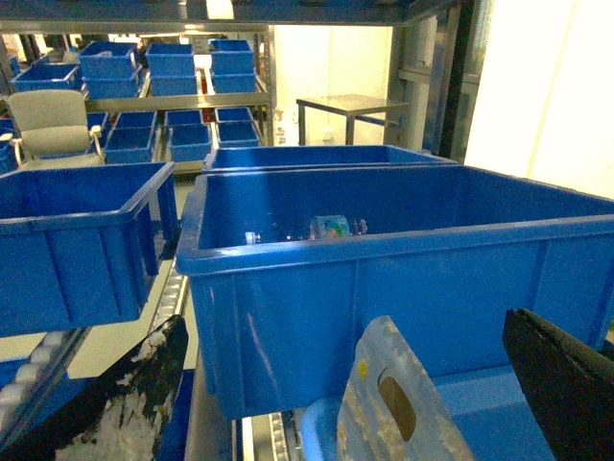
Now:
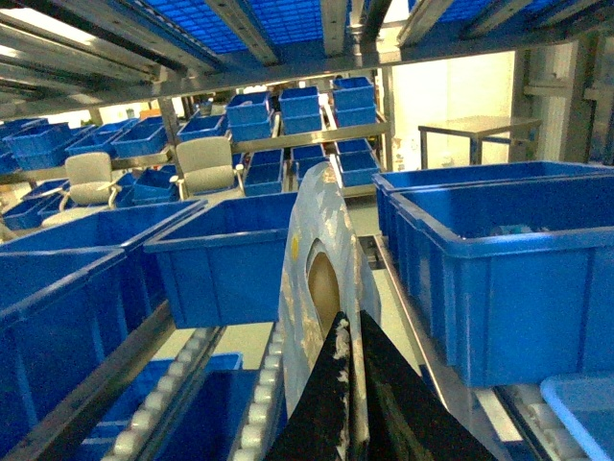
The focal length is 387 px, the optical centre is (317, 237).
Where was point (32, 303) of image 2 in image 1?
out of view
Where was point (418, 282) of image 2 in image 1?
hidden
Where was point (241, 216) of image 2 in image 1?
[45, 194]
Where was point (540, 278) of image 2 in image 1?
[298, 294]
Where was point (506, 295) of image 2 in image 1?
[259, 315]
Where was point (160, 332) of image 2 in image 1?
out of view
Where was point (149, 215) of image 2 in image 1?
out of view
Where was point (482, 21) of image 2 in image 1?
out of view
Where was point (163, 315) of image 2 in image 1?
out of view
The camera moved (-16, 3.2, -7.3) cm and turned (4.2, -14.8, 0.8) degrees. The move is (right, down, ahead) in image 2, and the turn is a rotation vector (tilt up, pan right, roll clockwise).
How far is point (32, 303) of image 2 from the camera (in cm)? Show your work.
Same point in image 1: out of view, so can't triangulate
Estimated depth ≈ 44.3 cm
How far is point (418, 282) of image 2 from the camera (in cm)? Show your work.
Same point in image 1: hidden, so can't triangulate
Estimated depth ≈ 60.7 cm
